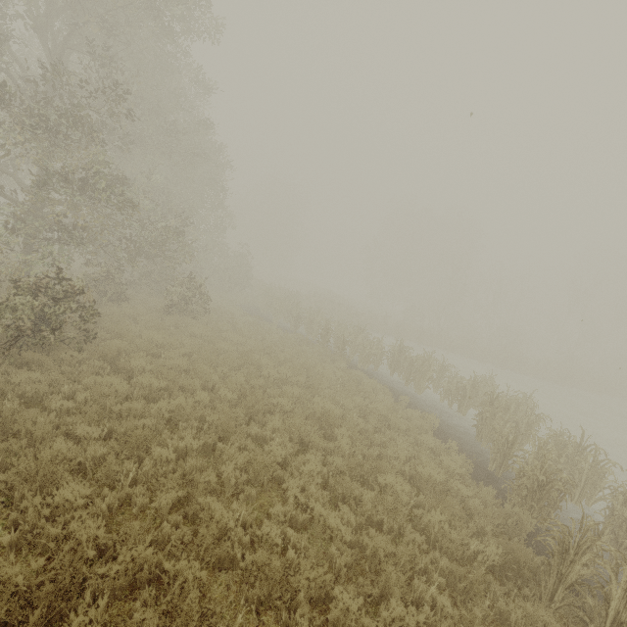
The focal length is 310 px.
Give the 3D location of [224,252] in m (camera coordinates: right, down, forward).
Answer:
(-8.01, -5.53, 28.31)

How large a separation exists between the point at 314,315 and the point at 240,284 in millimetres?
13138

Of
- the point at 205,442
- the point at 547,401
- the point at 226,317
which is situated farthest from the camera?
the point at 547,401

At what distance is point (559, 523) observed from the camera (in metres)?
5.25

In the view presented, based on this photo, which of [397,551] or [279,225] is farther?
[279,225]

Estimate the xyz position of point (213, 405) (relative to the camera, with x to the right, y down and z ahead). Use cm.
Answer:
(-270, 246, 843)

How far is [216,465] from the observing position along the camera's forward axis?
646cm

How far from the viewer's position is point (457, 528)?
5809mm

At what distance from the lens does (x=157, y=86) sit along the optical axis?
14.9 meters

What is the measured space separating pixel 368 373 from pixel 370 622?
39.8ft

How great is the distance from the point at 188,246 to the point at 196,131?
620cm

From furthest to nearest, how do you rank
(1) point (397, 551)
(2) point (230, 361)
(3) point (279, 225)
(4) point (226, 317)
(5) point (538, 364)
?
1. (3) point (279, 225)
2. (5) point (538, 364)
3. (4) point (226, 317)
4. (2) point (230, 361)
5. (1) point (397, 551)

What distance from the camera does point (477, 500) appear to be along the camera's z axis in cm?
714

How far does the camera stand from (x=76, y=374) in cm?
783

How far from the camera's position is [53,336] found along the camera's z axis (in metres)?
7.96

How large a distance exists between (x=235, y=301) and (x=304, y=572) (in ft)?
66.8

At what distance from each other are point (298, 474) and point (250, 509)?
55.0 inches

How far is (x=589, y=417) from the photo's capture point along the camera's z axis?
19797 mm

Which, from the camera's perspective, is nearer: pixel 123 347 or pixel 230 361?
pixel 123 347

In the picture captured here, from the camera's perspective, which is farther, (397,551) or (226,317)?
(226,317)

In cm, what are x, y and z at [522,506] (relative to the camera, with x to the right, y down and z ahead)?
(469, 431, 702)

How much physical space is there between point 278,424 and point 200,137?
17120 mm

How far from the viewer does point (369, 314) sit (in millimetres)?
30688
